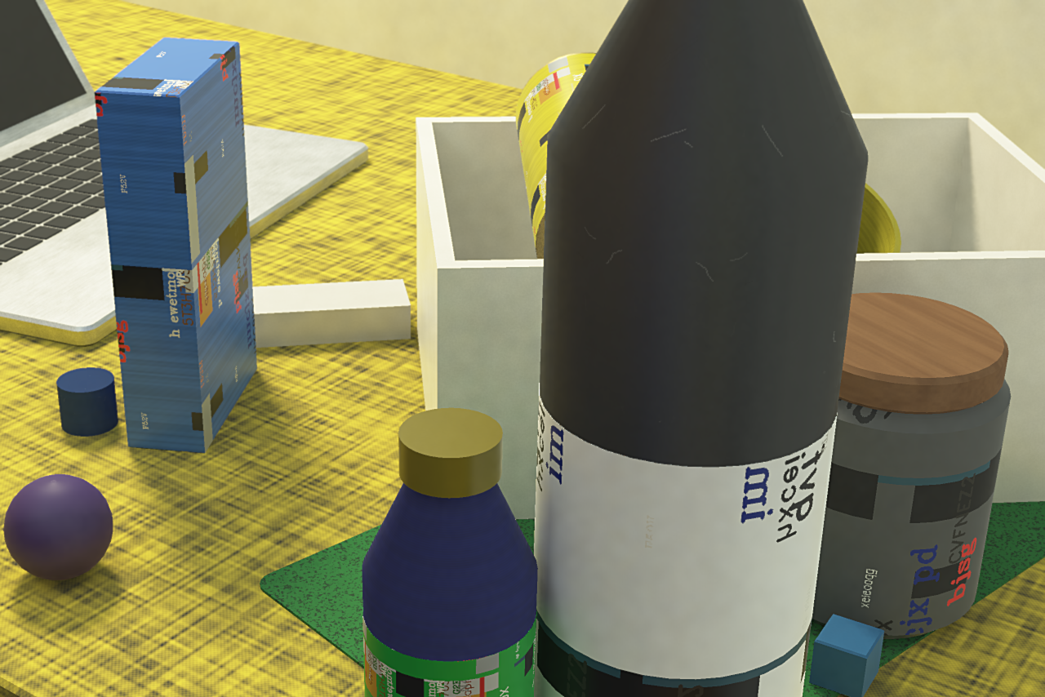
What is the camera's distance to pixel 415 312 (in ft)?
2.948

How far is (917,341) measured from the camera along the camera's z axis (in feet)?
1.983

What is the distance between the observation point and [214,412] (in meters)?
0.757

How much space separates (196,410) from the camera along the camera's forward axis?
738 millimetres

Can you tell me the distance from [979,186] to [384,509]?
36.2 cm

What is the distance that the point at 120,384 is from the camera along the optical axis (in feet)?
2.660

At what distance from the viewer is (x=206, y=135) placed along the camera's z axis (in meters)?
0.713

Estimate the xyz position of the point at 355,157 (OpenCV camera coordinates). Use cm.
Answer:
(-11.5, -13.2, 110.5)

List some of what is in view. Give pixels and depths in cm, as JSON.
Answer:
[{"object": "jar", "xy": [911, 464], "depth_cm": 58.6}, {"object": "bottle", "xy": [450, 570], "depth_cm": 45.5}]

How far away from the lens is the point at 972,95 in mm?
1084

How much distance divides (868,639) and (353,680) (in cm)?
19.2

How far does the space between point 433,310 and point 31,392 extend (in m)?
0.242

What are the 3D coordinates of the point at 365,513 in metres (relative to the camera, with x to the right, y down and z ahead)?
(-0.069, 0.073, 0.704)

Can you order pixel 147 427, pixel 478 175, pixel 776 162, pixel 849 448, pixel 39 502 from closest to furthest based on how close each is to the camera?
1. pixel 776 162
2. pixel 849 448
3. pixel 39 502
4. pixel 147 427
5. pixel 478 175

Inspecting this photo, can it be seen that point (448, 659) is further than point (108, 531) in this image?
No

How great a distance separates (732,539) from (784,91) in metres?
0.125

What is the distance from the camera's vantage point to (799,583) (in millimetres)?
470

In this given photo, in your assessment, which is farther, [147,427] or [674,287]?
[147,427]
